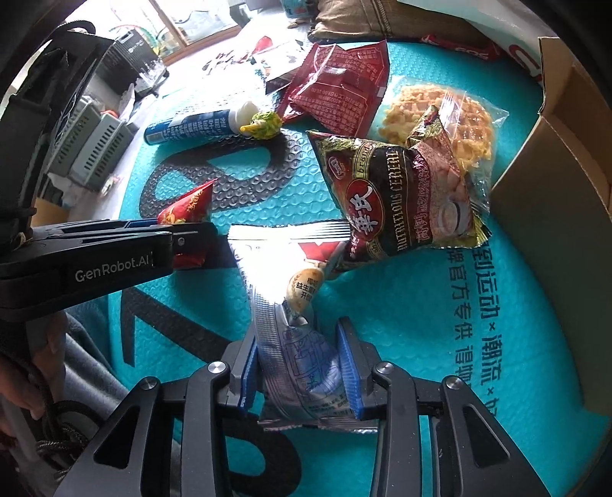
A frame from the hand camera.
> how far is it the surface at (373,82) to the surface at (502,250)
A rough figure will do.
0.14 m
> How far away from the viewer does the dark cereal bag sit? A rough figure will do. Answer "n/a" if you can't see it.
0.09 m
